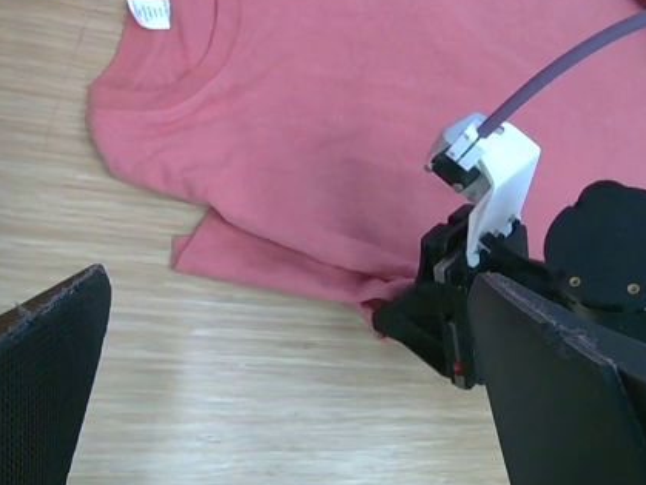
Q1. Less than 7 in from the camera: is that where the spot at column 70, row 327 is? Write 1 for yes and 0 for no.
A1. 1

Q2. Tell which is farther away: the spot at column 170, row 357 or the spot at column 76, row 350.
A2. the spot at column 170, row 357

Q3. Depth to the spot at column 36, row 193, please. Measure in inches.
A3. 15.3 in

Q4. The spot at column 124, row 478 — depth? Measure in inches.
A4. 14.7 in

